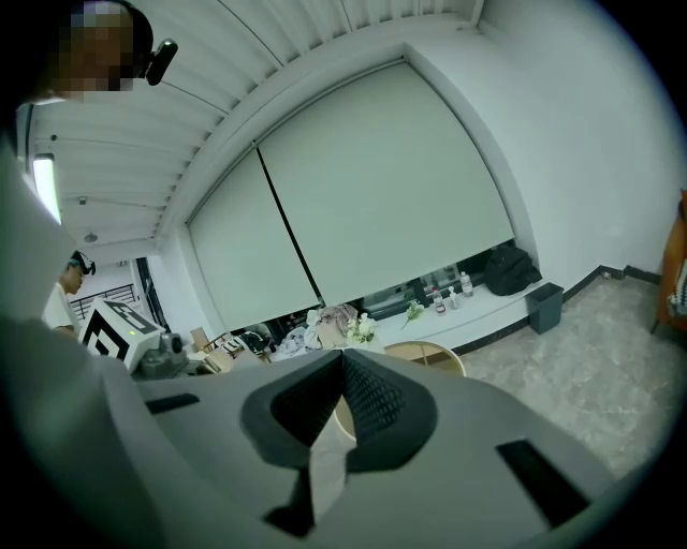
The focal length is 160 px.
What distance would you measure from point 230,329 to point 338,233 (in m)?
2.200

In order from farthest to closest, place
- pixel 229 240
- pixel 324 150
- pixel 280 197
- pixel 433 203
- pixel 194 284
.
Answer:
pixel 194 284 → pixel 229 240 → pixel 280 197 → pixel 324 150 → pixel 433 203

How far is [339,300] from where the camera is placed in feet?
4.738

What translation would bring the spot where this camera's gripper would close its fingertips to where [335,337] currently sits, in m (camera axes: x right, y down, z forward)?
(-0.059, 0.489, 1.148)

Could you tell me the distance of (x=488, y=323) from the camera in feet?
3.022

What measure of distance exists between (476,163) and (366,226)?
39.97 inches

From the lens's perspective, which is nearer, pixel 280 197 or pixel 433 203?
pixel 433 203

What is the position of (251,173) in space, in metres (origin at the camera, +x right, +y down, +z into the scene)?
(-0.977, -1.037, 1.442)

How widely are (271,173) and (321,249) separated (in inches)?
37.24

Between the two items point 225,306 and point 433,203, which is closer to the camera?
point 433,203

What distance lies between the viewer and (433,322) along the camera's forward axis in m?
1.047

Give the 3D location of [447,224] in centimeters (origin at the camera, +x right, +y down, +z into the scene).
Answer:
(76.9, -34.1, 106.5)

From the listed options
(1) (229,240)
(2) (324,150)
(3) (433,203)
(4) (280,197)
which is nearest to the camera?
(3) (433,203)

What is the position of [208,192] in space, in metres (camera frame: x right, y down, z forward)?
(-1.767, -1.023, 1.644)

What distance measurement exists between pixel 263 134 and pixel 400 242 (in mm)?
1749

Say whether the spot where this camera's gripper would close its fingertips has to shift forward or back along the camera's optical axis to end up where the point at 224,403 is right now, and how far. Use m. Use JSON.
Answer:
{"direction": "back", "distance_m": 0.064}

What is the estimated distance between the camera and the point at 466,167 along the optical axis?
92.8 centimetres

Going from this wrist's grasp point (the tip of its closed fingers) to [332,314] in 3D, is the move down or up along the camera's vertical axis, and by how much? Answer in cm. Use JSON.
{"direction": "down", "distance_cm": 32.1}

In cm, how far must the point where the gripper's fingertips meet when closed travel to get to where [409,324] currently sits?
123.0

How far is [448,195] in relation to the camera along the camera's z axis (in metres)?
1.020

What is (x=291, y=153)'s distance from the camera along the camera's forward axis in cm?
129.8

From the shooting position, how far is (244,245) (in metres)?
1.649

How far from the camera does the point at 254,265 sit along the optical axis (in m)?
1.655

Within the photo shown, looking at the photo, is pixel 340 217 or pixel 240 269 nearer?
pixel 340 217

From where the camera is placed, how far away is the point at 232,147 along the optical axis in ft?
4.196

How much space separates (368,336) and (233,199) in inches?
77.85

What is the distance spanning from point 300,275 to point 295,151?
3.849ft
